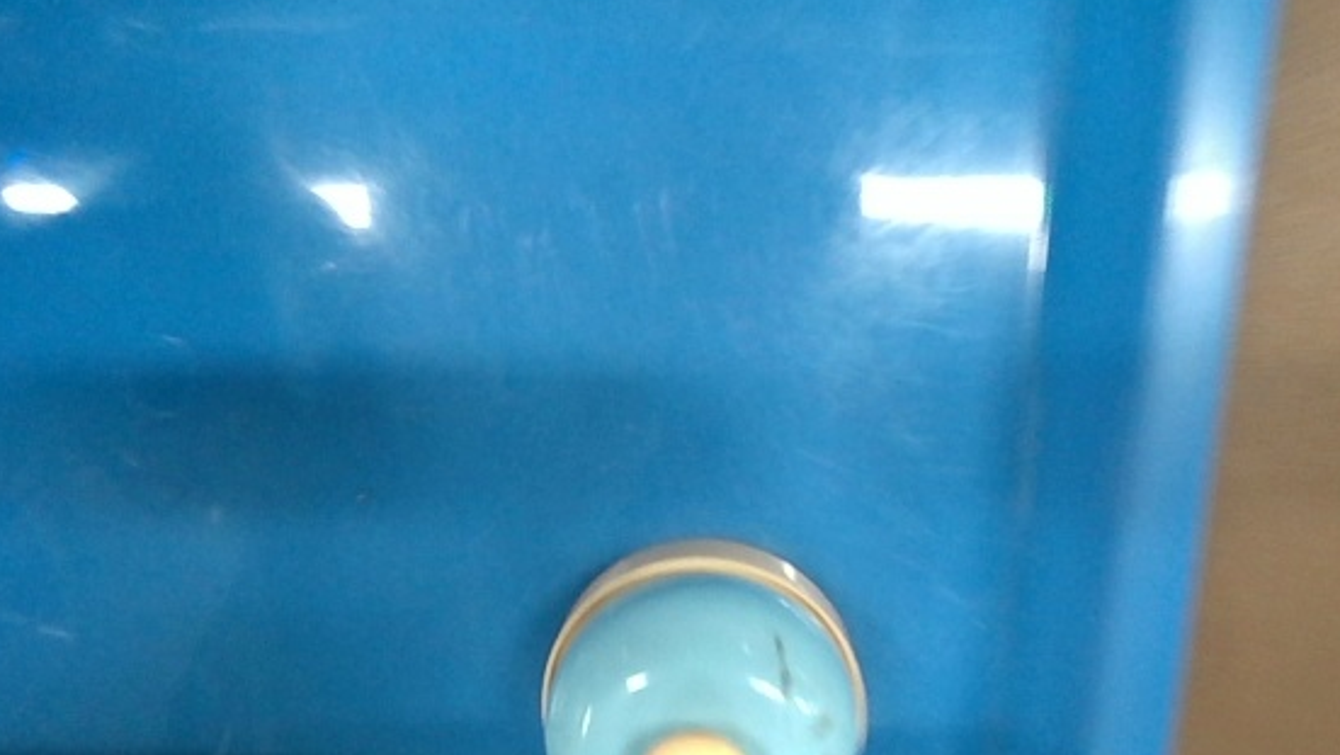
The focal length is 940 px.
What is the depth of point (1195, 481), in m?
0.162
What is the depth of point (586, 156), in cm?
18.0
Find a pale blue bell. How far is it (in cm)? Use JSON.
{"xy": [705, 710], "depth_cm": 16.1}
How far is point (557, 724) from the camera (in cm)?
17.1
